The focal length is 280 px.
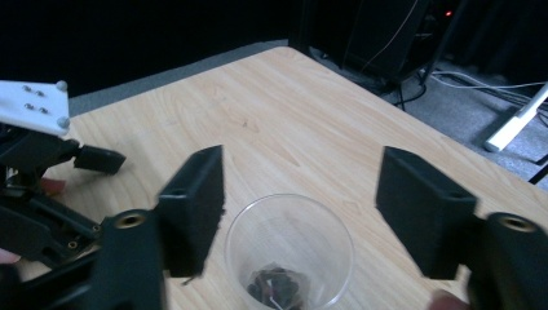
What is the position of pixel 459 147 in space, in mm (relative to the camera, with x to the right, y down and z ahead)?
(238, -9, 358)

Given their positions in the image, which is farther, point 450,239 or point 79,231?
point 79,231

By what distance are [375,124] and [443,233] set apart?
0.331 m

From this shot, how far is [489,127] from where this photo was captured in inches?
55.91

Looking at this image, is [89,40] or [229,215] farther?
[89,40]

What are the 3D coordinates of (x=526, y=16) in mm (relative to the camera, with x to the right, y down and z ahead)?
(1338, -733, 1481)

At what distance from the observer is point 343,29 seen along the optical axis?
4.703 feet

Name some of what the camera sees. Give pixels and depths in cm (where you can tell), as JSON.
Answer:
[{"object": "wooden table", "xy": [278, 129], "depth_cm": 36.0}, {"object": "clear plastic cup", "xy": [288, 248]}]

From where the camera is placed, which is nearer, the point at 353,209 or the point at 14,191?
the point at 14,191

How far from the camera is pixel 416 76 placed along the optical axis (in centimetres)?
169.2

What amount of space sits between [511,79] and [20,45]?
2331 millimetres

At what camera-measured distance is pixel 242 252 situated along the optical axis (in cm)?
16.7

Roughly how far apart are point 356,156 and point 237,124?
153 millimetres

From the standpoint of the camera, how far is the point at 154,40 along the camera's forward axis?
108.7 cm

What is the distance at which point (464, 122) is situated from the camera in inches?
56.56

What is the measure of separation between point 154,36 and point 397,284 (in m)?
1.163

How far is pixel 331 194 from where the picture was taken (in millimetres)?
294

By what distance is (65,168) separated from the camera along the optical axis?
0.294m
